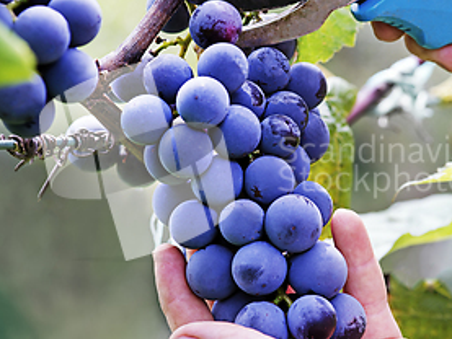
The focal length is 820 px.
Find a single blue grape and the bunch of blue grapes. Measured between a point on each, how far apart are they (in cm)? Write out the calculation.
Single blue grape: pixel (319, 271), depth ≈ 27.7 cm
Bunch of blue grapes: pixel (243, 180), depth ≈ 28.2 cm
Gap in the image plane ≈ 3.9 cm
Depth gap = 28.2 - 27.7 = 0.5 cm
Distance = √(gap in the image plane² + depth gap²) = √(3.9² + 0.5²) = 3.9 cm
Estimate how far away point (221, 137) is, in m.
0.273
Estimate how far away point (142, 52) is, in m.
0.272
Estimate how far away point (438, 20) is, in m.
0.342
